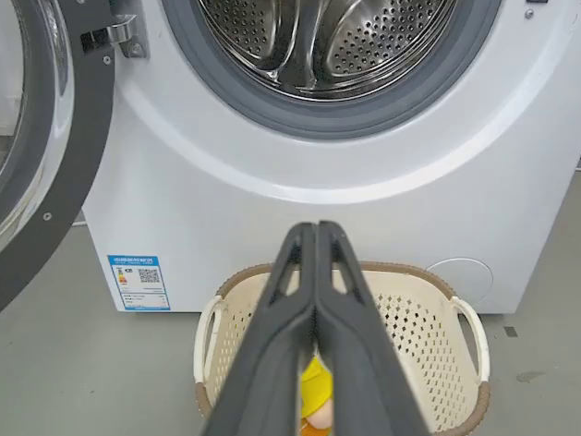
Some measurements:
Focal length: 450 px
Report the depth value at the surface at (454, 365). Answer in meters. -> Around 0.517 m.
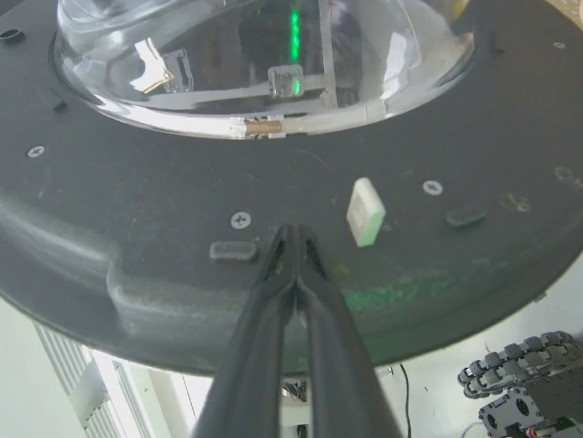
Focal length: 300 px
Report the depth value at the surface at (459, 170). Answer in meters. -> Around 0.148 m.
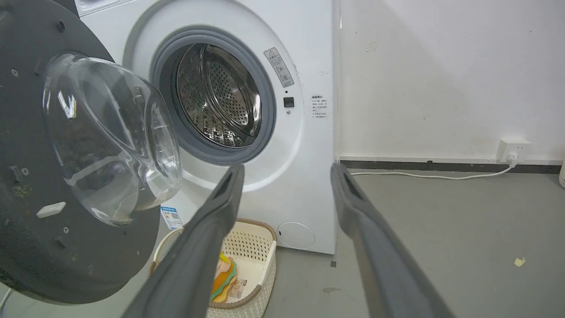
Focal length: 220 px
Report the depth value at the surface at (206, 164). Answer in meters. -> Around 0.623 m.
